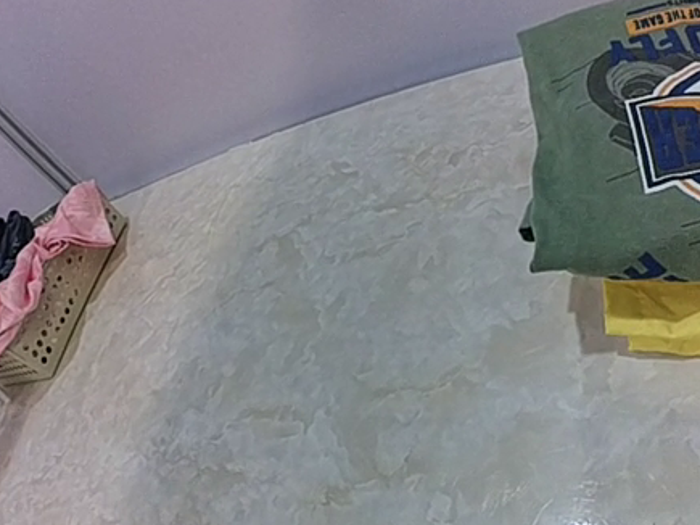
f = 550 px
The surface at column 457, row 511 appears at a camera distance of 11in.
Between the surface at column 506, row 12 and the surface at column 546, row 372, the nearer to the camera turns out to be the surface at column 546, row 372.
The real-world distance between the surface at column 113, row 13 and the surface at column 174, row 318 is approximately 16in.
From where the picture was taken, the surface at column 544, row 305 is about 13in away.
